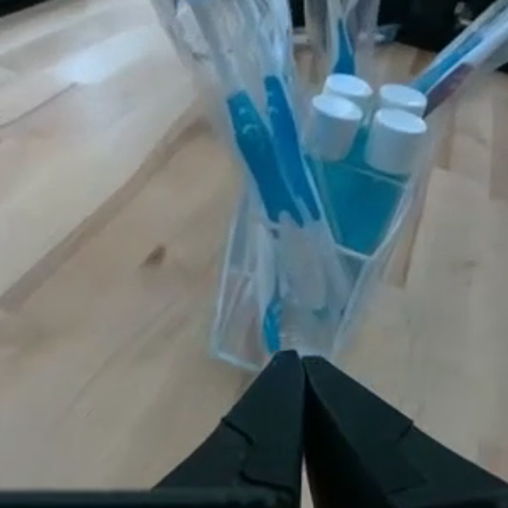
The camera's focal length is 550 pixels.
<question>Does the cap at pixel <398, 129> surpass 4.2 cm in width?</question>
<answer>No</answer>
